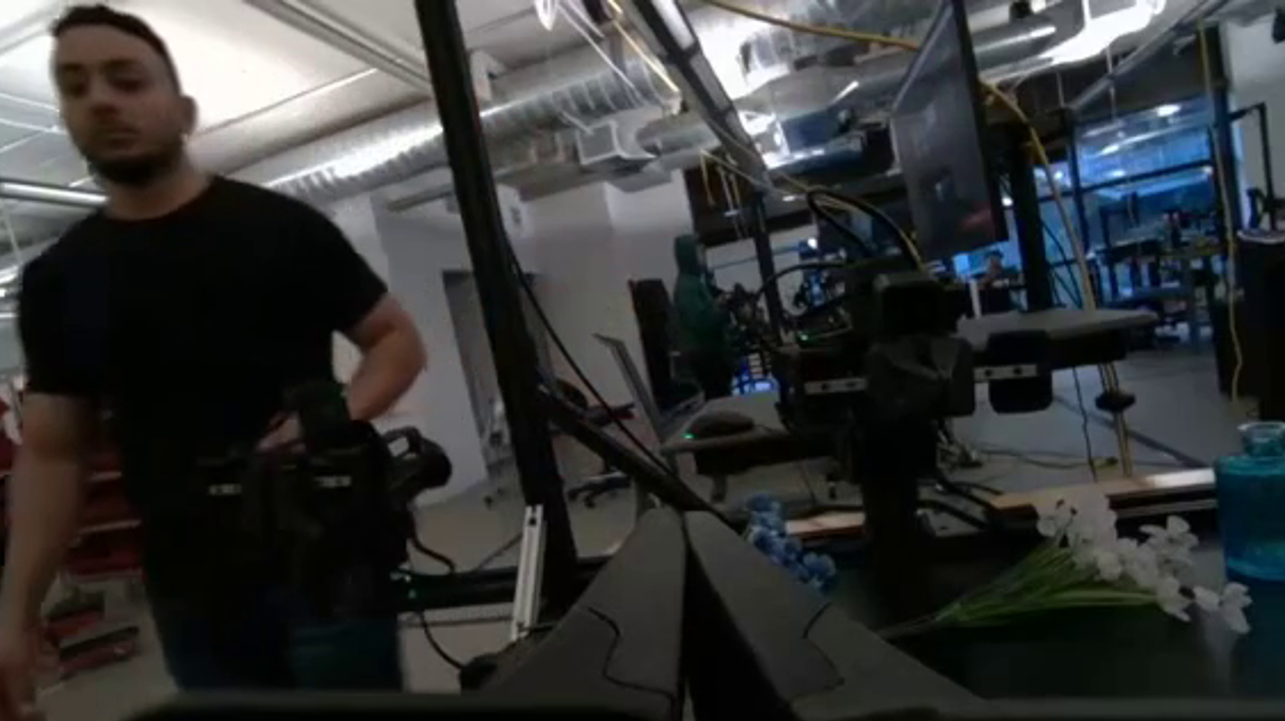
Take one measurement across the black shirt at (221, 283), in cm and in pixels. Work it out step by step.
True size ≈ 40.2 cm
Opposite edges: (94, 400), (306, 206)
Size in pixels = sqrt((306 - 94)^2 + (400 - 206)^2) = 287 px
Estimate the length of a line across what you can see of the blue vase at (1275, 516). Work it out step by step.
True size ≈ 10.9 cm
Opposite edges: (1266, 424), (1282, 580)
Size in pixels = sqrt((1282 - 1266)^2 + (580 - 424)^2) = 157 px
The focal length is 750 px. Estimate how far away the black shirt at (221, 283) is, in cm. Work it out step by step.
Depth = focal length * true size / size in pixels = 750 * 40.2 / 287 = 105.1 cm
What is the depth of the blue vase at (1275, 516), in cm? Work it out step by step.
Depth = focal length * true size / size in pixels = 750 * 10.9 / 157 = 52.1 cm
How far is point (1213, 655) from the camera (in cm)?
45.3
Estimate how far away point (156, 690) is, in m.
3.19
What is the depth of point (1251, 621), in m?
0.48
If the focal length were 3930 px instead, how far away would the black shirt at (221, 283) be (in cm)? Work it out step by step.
Depth = focal length * true size / size in pixels = 3930 * 40.2 / 287 = 550.5 cm
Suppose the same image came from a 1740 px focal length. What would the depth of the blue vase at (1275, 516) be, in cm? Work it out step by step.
Depth = focal length * true size / size in pixels = 1740 * 10.9 / 157 = 120.8 cm
